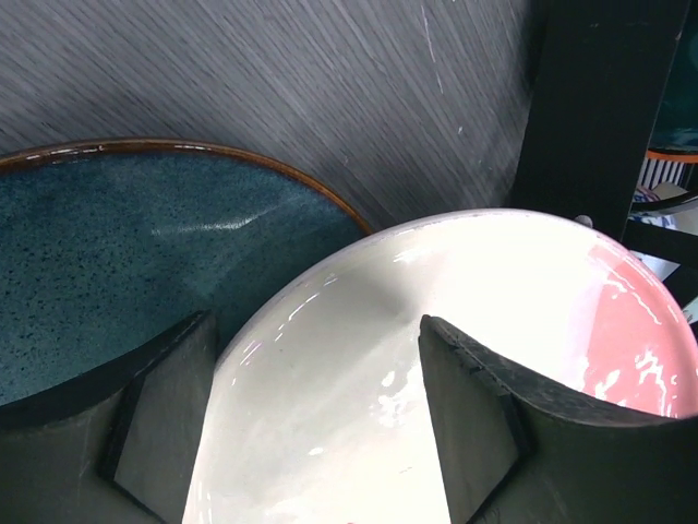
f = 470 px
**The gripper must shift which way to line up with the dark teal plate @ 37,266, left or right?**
Hmm, left.

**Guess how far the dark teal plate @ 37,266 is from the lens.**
0.109 metres or so.

